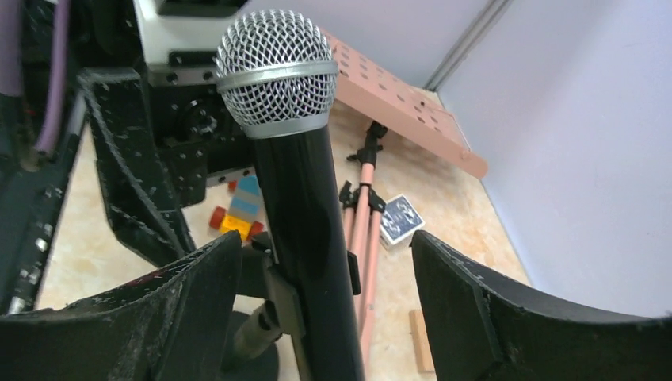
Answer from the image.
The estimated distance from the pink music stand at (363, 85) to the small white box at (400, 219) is 9.7 inches.
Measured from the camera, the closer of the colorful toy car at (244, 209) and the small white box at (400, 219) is the colorful toy car.
